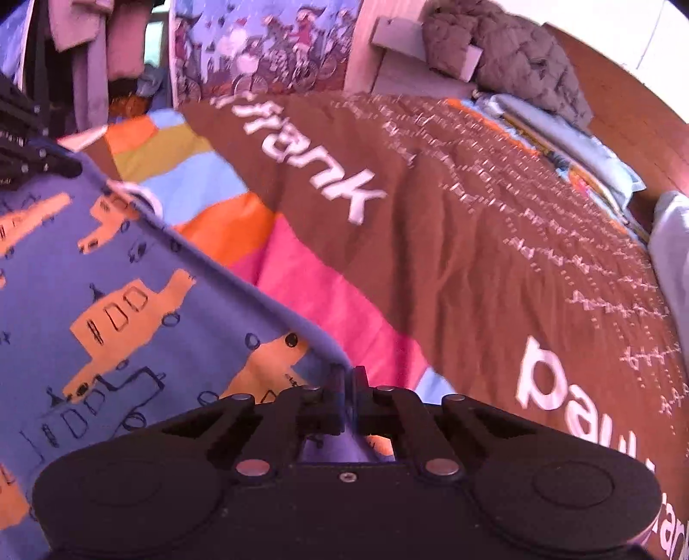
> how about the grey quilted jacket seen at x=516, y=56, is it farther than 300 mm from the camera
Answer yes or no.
Yes.
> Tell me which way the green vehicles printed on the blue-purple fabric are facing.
The filled-in vehicles printed on that fabric are orange, not green.
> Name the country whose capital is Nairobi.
Kenya
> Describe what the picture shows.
A black gripper holds a fold of blue-purple fabric with orange vehicles on it, over a bed with a brown cover bearing white lettering, while a puffy quilted jacket and hanging clothes are visible behind.
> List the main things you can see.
Bed, brown lettered cover, vehicle-print fabric, quilted jacket, hanging clothes, black gripper
